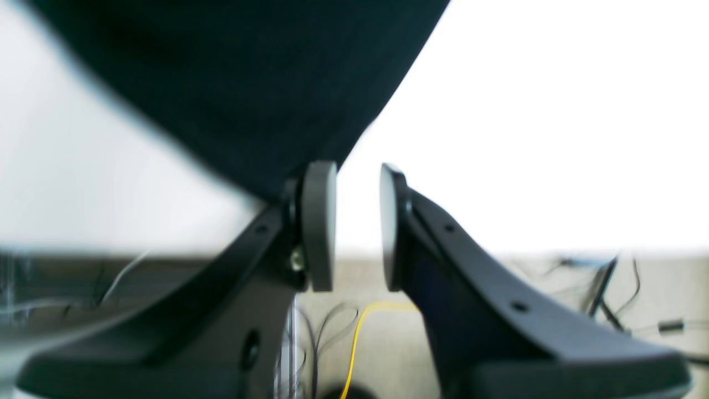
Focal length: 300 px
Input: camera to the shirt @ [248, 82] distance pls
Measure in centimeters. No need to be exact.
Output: It's about 21 centimeters away.
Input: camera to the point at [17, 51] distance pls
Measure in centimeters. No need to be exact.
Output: It's about 19 centimeters away.
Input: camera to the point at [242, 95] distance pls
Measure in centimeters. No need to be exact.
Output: It's about 21 centimeters away.
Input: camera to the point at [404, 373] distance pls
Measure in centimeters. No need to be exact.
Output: It's about 81 centimeters away.
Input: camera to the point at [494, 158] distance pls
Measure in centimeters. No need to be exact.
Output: It's about 22 centimeters away.
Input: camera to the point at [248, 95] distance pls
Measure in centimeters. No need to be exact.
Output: It's about 21 centimeters away.
